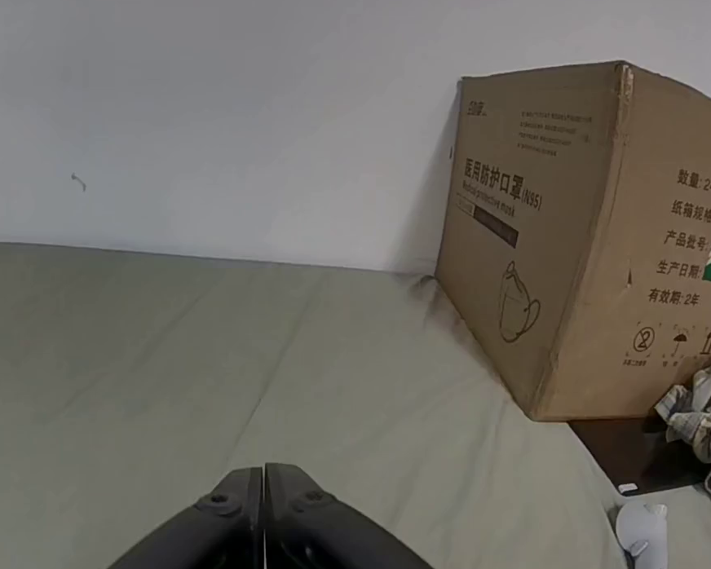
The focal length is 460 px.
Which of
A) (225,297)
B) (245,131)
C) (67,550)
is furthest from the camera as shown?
(245,131)

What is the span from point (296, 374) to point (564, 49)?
1.021 m

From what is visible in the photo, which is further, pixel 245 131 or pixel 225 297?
pixel 245 131

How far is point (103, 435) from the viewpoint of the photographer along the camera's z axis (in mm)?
465

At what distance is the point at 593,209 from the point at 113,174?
102.5cm

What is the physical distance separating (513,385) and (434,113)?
658 millimetres

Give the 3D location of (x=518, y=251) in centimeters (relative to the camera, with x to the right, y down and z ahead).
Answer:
(27.6, -5.3, 75.9)

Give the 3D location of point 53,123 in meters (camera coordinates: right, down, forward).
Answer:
(-0.742, -0.407, 0.939)

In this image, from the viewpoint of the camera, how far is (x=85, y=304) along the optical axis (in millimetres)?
756

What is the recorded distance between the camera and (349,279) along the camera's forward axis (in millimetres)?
1081

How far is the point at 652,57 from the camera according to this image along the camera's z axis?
1.038 m

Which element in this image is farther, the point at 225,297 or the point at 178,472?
the point at 225,297

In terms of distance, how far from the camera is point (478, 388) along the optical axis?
2.313 feet

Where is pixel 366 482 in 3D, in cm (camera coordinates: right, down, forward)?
(1.8, 21.8, 48.6)

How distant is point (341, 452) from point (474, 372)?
0.312 m

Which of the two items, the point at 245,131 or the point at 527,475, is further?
the point at 245,131

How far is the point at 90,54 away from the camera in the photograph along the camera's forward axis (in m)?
0.893

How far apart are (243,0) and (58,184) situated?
65.7 centimetres

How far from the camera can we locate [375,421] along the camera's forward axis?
23.20 inches

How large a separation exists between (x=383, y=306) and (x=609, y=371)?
0.471 meters

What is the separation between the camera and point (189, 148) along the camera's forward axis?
1014 mm

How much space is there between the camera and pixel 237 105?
992 millimetres

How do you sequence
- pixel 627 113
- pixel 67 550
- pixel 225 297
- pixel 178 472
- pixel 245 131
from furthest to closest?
pixel 245 131, pixel 225 297, pixel 627 113, pixel 178 472, pixel 67 550
